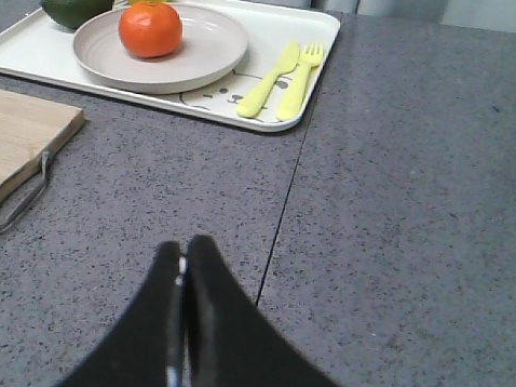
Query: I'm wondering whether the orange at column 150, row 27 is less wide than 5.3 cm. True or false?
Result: False
